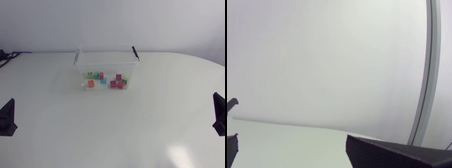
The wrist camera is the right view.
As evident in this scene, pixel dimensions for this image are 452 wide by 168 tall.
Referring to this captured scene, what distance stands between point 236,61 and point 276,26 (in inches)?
9.76

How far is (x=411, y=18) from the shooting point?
888mm

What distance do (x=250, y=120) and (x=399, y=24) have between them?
904mm

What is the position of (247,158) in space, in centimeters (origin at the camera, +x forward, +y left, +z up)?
(45.0, 26.8, -23.1)

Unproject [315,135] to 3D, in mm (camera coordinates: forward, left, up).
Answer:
(733, 97, -222)

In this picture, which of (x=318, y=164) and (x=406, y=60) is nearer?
(x=318, y=164)

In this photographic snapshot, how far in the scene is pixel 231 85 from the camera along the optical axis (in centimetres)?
71.6

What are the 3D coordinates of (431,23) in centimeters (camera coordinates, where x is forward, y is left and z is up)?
(66.2, -40.9, 25.9)

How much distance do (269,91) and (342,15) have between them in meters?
0.49

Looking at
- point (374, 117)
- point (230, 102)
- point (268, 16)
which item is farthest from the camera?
point (374, 117)

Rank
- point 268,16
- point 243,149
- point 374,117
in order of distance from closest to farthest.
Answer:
point 243,149
point 268,16
point 374,117

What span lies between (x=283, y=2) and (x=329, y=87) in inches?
17.69

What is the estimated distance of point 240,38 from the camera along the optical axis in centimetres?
69.2

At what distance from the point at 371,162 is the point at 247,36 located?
791 millimetres

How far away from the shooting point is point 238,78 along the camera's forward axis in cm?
72.0

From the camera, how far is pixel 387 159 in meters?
0.07

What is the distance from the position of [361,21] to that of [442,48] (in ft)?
1.96

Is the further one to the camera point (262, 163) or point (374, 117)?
point (374, 117)

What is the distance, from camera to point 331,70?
32.47 inches

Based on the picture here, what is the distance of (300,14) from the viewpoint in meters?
0.74

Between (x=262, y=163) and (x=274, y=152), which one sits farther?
(x=274, y=152)

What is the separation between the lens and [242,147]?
1.668 feet

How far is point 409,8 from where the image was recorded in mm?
875
